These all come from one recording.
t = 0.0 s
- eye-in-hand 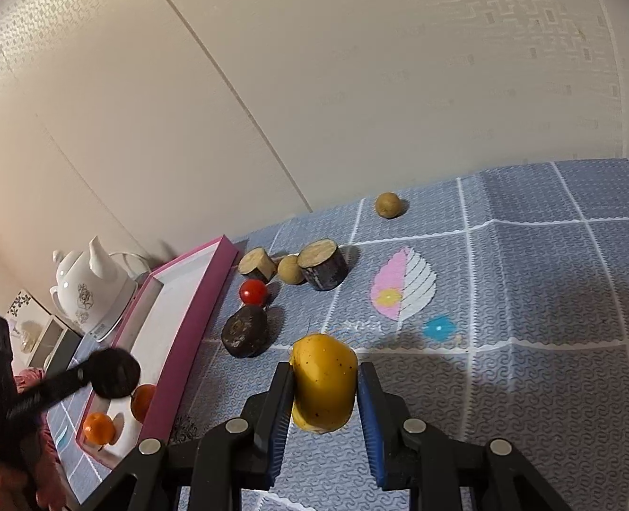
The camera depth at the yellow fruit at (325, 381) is 10.3cm.
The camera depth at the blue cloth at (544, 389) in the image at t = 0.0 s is 10.1cm.
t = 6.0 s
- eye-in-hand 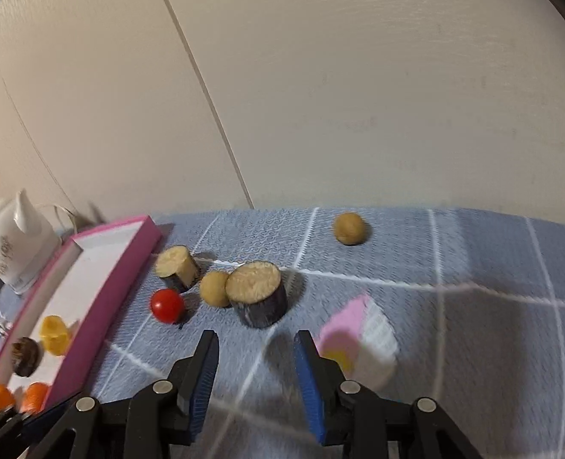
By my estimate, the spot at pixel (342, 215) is 19.2cm from the camera.
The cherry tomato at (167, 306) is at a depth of 16.8cm.
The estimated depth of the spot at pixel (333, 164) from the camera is 22.4cm.
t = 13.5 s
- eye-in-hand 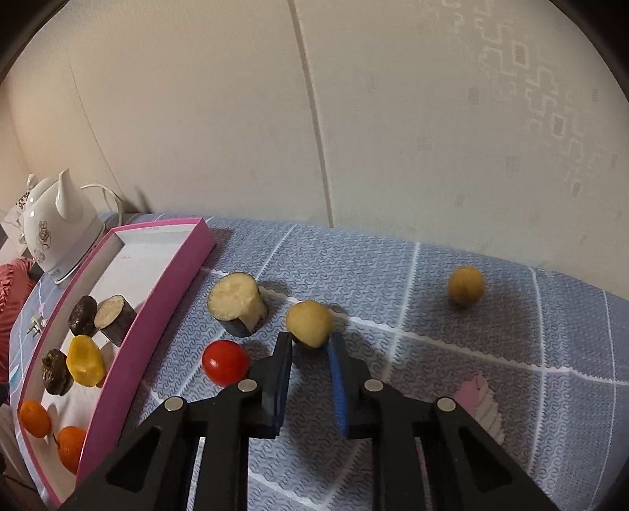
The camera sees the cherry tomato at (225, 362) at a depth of 11.3cm.
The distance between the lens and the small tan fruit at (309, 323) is 11.9cm.
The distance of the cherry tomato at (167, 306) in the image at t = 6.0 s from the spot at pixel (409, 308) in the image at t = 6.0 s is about 16.3cm.
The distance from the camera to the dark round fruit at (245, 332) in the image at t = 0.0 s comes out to 21.4cm.
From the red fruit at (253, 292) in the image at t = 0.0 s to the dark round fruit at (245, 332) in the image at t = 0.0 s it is 4.9cm.
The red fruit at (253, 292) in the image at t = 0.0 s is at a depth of 25.6cm.
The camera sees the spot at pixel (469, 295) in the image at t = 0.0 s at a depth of 16.7cm.
